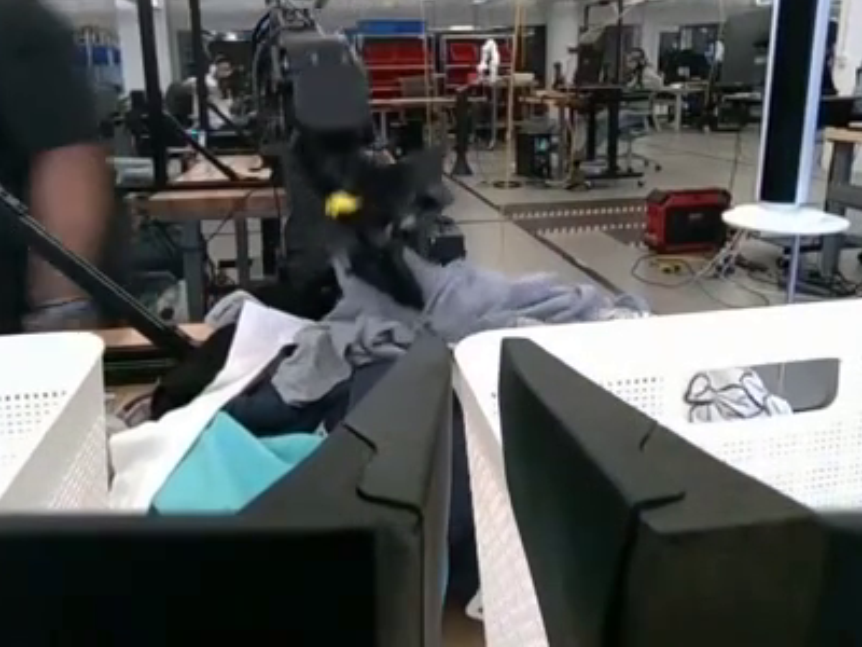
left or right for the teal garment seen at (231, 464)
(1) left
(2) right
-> 1
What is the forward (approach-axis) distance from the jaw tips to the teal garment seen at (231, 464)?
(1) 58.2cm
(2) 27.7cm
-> 2
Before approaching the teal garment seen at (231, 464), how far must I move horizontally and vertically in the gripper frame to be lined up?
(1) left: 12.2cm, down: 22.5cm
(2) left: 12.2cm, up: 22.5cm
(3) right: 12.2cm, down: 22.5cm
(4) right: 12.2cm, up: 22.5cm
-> 1
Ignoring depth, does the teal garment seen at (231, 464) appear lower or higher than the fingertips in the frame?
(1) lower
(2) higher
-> 1
